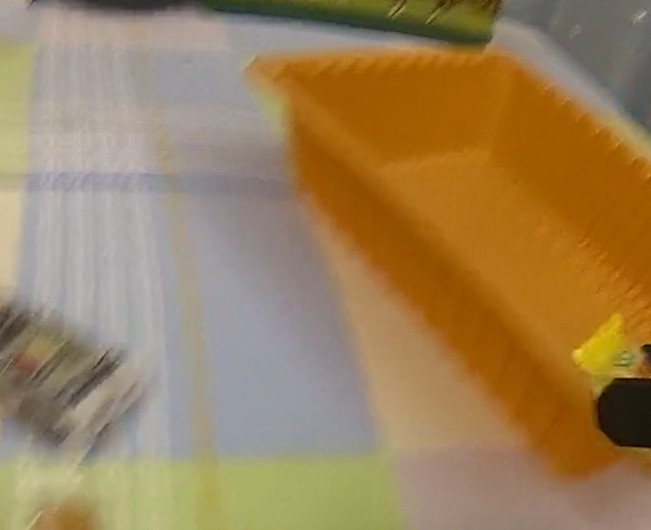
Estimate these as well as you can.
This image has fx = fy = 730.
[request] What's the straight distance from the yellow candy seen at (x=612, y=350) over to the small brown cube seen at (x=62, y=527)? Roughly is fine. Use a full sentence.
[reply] The Euclidean distance from the yellow candy seen at (x=612, y=350) to the small brown cube seen at (x=62, y=527) measures 0.18 m.
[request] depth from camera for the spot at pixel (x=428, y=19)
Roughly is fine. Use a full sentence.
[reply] The spot at pixel (x=428, y=19) has a depth from the camera of 0.65 m.
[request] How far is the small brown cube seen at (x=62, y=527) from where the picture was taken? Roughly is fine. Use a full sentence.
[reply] The distance from the camera to the small brown cube seen at (x=62, y=527) is 0.21 m.
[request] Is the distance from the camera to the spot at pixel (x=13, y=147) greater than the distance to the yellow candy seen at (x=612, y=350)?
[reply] yep
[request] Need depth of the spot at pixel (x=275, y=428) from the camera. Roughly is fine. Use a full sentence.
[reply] Judging by eye, the spot at pixel (x=275, y=428) is 0.27 m from the camera.
